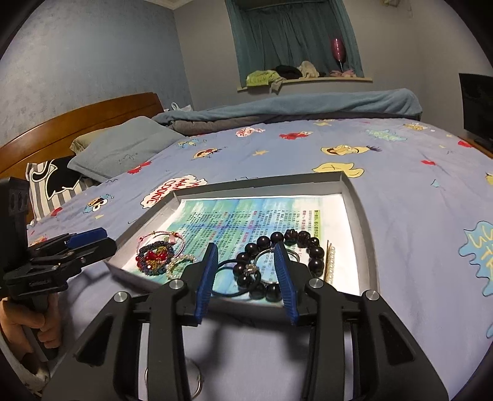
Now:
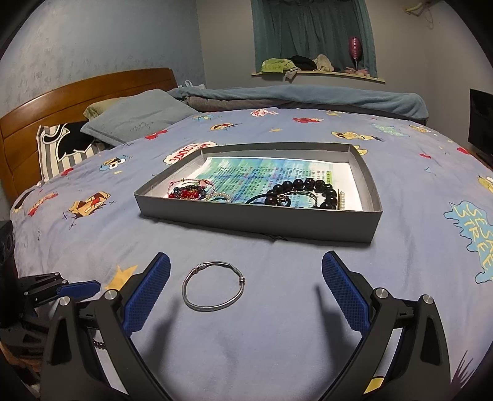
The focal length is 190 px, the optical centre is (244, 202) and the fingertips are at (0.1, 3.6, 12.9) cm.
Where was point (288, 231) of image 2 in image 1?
[257, 317]
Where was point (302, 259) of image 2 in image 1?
[272, 358]
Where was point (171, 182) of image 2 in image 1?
[140, 237]
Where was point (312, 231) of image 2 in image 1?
[285, 322]
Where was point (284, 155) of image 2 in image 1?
[264, 192]
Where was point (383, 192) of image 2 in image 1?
[387, 234]
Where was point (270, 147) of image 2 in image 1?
[249, 184]
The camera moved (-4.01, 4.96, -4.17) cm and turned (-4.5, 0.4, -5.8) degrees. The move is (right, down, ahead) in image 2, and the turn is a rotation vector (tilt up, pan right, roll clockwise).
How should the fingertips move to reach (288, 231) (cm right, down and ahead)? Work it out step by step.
Match in image 1: (257, 317)
Lens distortion: too large to triangulate
Estimated depth ~ 16.7 cm
Right of the camera = (x - centre x) * depth / focal length = (288 - 244) * 16.7 / 190 = 3.9 cm
Down from the camera = (y - centre y) * depth / focal length = (231 - 202) * 16.7 / 190 = 2.5 cm
From the fingertips = (right, down, depth) - fingertips = (3.9, 2.5, 16.7) - (0.1, 3.6, 12.9) = (3.8, -1.1, 3.8) cm
Between the fingers? no
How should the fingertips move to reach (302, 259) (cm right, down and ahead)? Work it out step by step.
Match in image 1: (272, 358)
Lens distortion: too large to triangulate
Estimated depth ~ 14.5 cm
Right of the camera ~ 4.8 cm
Down from the camera ~ 4.6 cm
From the fingertips = (right, down, depth) - fingertips = (4.8, 4.6, 14.5) - (0.1, 3.6, 12.9) = (4.7, 1.0, 1.6) cm
Between the fingers? maybe
